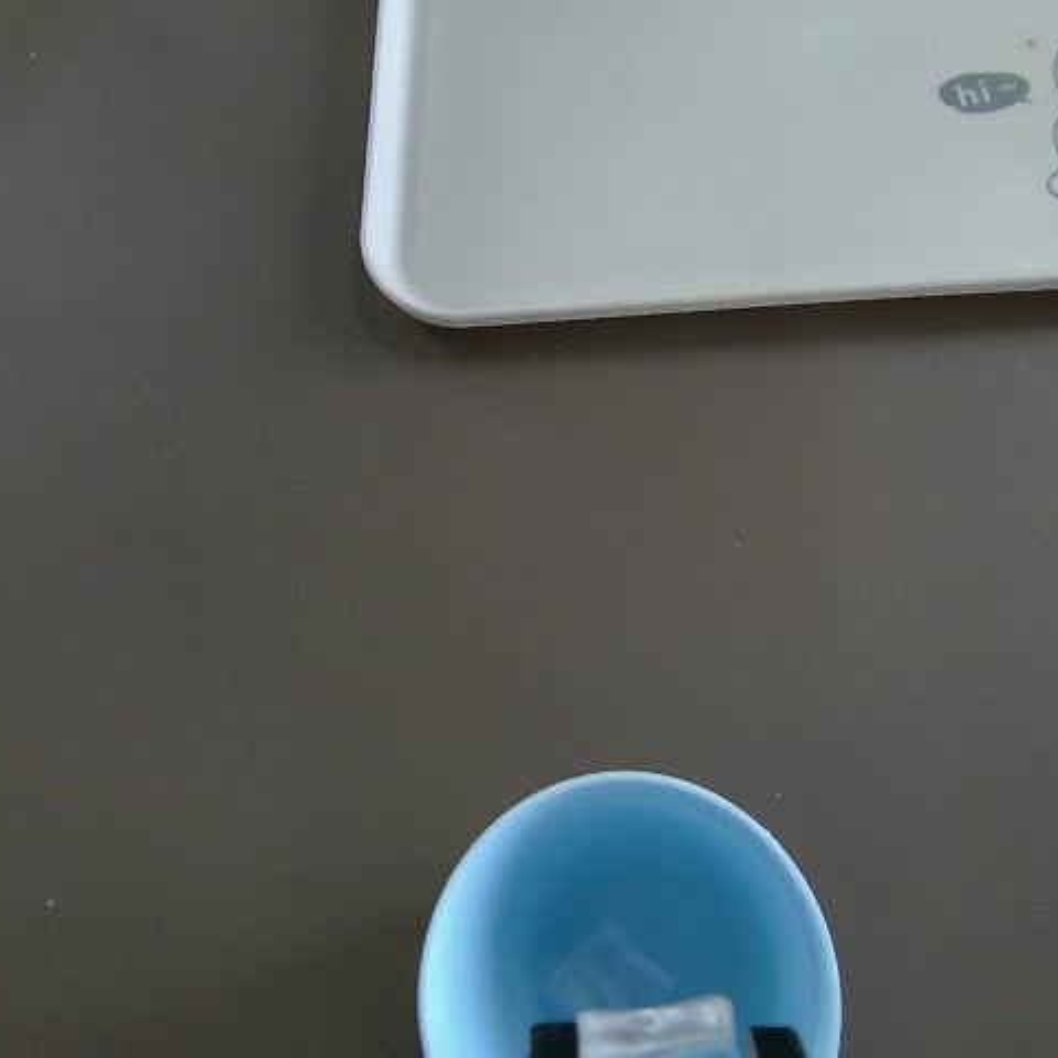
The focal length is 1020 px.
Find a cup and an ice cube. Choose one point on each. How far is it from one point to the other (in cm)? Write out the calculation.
Cup: at (499, 902), depth ≈ 21.8 cm
Ice cube: at (646, 1023), depth ≈ 16.5 cm
Gap in the image plane ≈ 2.8 cm
Depth gap = 21.8 - 16.5 = 5.3 cm
Straight-line distance = √(gap in the image plane² + depth gap²) = √(2.8² + 5.3²) = 6.0 cm
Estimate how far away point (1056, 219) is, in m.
0.316
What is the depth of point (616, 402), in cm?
31.5
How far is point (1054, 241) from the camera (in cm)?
31.3
